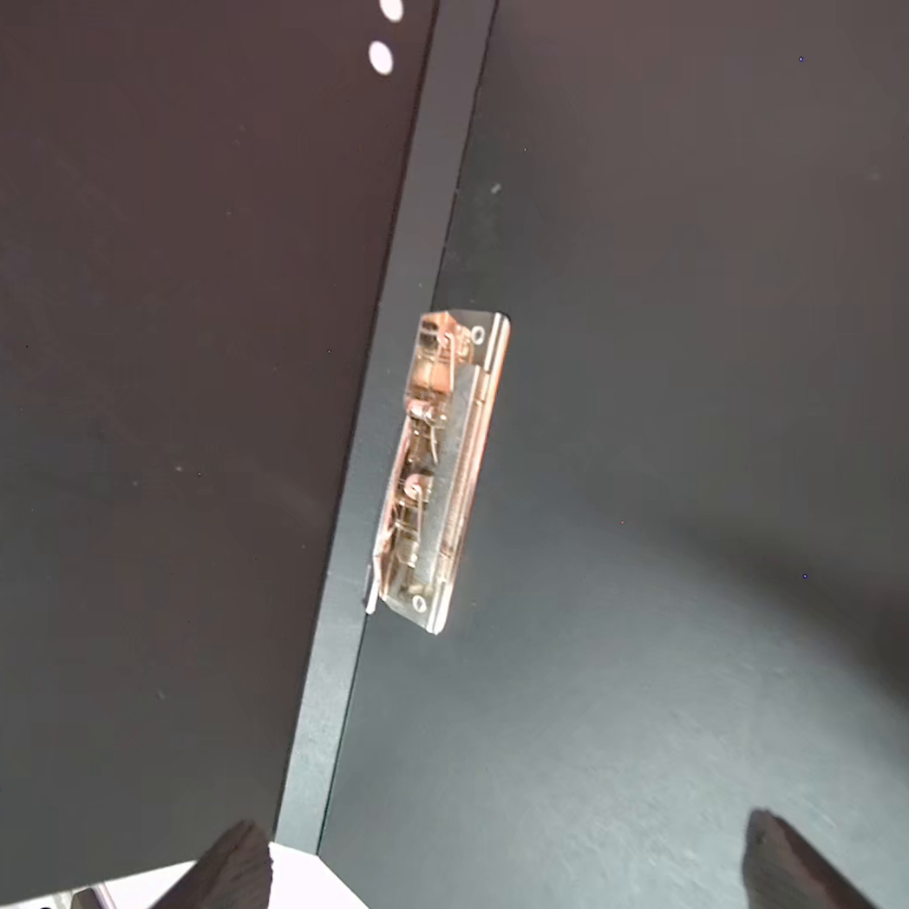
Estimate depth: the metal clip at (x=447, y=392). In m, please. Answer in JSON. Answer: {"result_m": 0.190}
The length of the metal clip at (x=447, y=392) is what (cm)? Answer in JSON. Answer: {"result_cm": 9.7}
